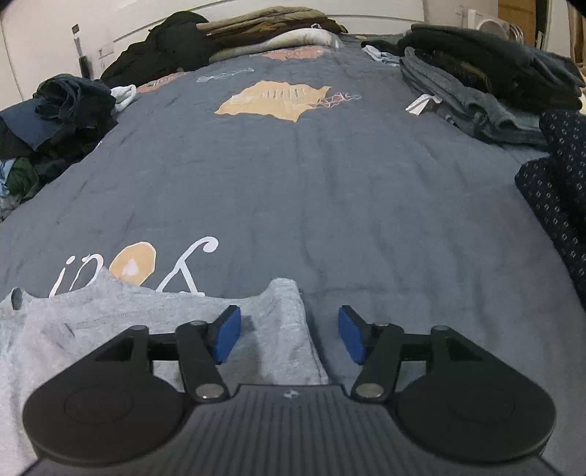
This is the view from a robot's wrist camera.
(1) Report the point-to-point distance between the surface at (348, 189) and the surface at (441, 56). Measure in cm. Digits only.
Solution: 38.0
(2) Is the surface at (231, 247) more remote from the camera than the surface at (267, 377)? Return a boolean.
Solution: True
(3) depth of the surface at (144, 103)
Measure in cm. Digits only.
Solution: 61.7
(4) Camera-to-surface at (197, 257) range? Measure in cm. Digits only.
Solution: 21.4
